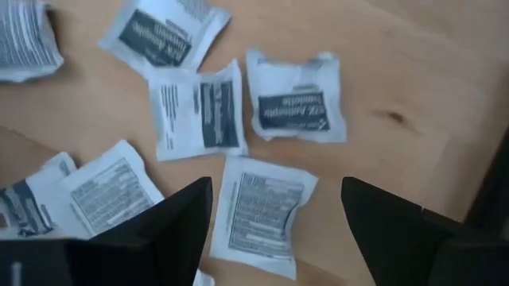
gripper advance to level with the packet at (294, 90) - 1.5 inches.
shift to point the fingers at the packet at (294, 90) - Right 0.4 inches, then up 1.4 inches.
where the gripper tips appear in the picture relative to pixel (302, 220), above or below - Above.
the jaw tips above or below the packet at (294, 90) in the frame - Below.
